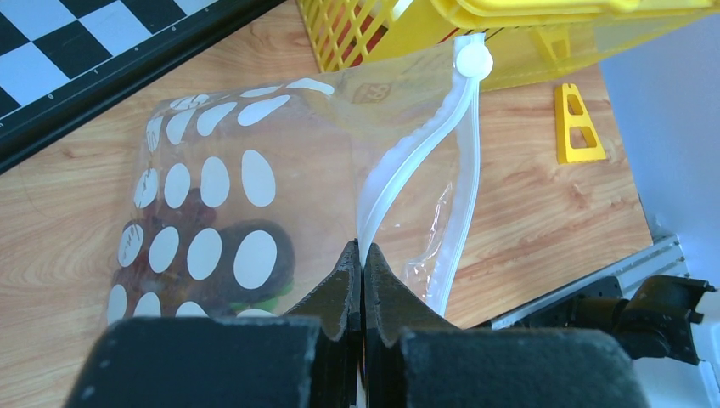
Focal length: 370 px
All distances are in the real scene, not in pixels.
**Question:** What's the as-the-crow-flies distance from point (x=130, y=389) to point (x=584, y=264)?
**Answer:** Around 61.1 cm.

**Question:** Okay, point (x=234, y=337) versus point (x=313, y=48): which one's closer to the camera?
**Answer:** Point (x=234, y=337).

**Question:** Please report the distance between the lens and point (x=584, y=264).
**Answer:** Around 53.4 cm.

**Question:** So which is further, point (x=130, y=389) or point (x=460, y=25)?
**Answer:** Point (x=460, y=25).

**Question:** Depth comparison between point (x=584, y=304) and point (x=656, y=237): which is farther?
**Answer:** Point (x=656, y=237).

